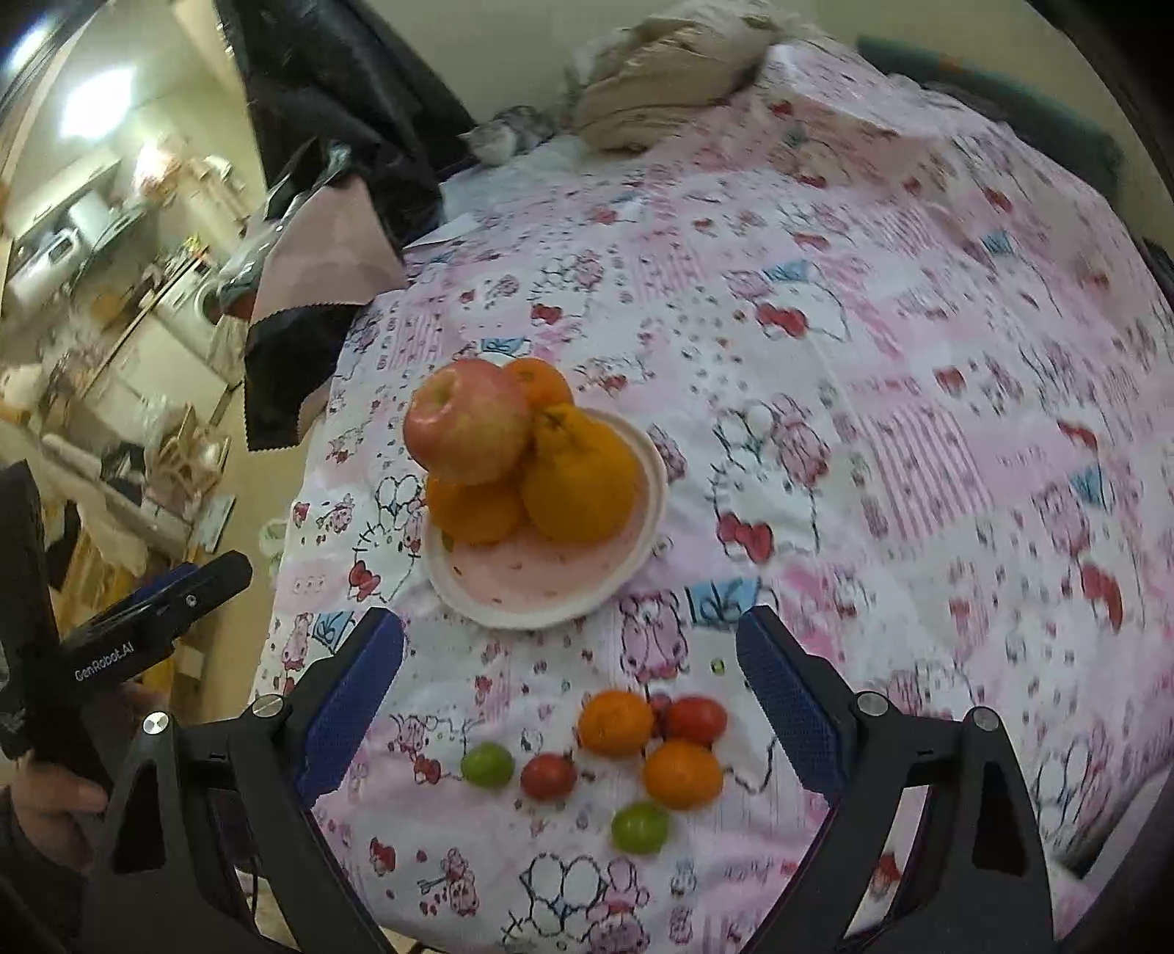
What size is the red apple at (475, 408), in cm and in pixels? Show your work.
Real size ≈ 7.8 cm
Edges: (440, 479), (497, 366)
Size in pixels = √((497 − 440)² + (479 − 366)²) = 127 px
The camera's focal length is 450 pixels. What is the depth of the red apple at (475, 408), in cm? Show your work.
Distance = focal length × real size / size in pixels = 450 × 7.8 / 127 = 27.6 cm
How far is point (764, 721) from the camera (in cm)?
22.0
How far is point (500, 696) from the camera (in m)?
0.286
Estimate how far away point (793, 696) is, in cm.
7.7
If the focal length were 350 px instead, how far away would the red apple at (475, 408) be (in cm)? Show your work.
Distance = focal length × real size / size in pixels = 350 × 7.8 / 127 = 21.5 cm
